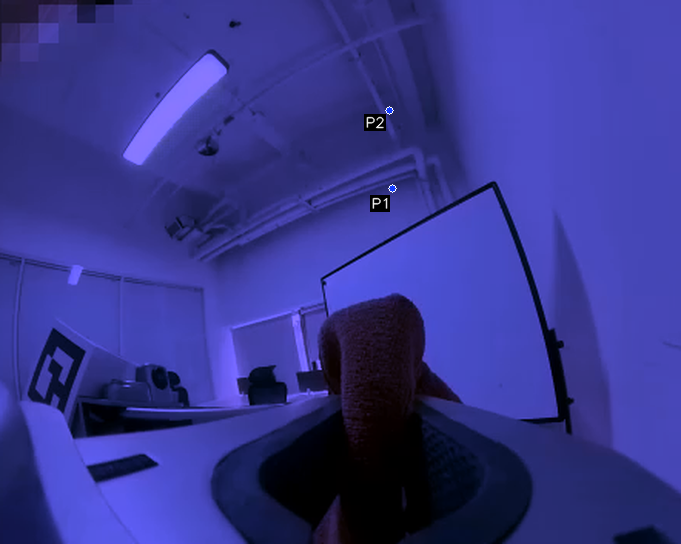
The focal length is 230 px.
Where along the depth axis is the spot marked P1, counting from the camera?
Approx. 8.4ft

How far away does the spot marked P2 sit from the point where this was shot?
Approx. 7.8ft

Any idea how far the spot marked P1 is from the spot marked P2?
Approx. 3.1ft

